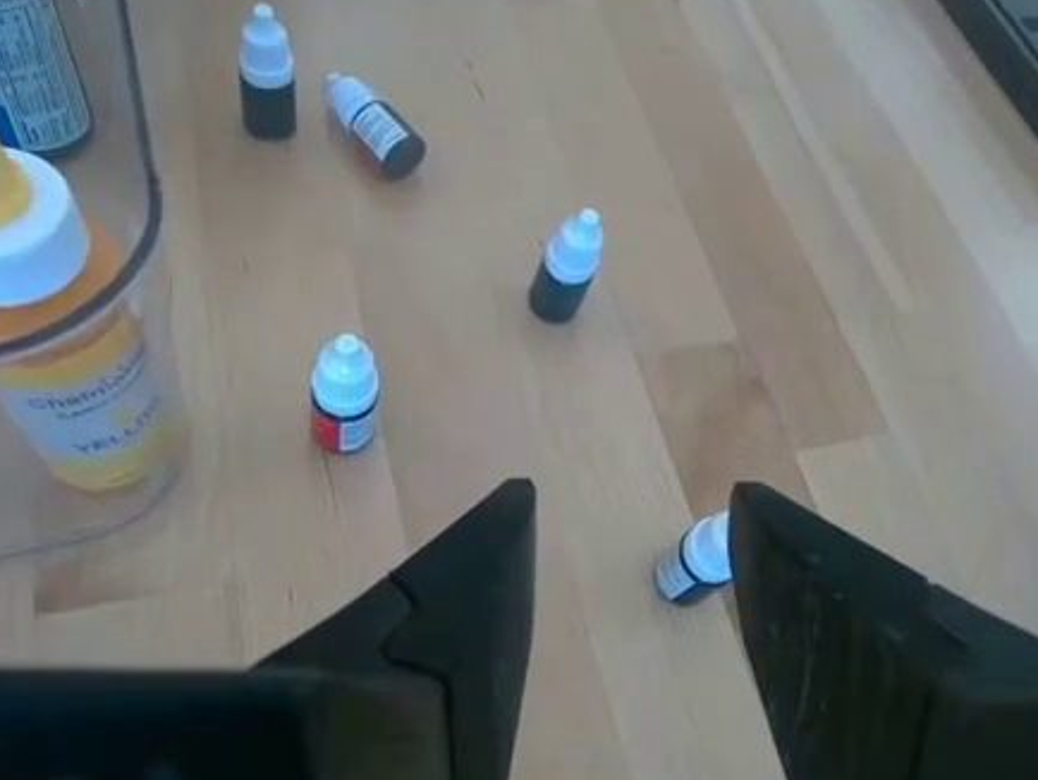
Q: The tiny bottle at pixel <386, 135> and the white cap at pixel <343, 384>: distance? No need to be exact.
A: It comes to 12 centimeters.
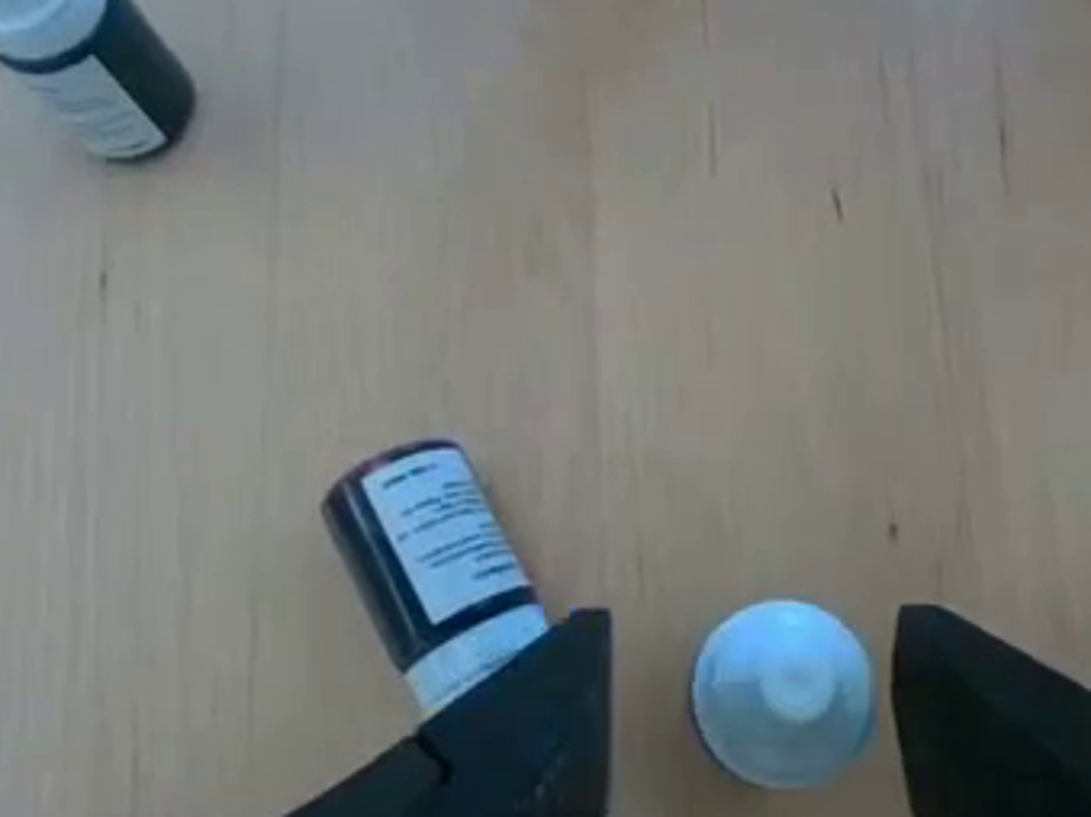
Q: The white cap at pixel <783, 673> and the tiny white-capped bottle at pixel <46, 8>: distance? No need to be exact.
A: It comes to 12 centimeters.
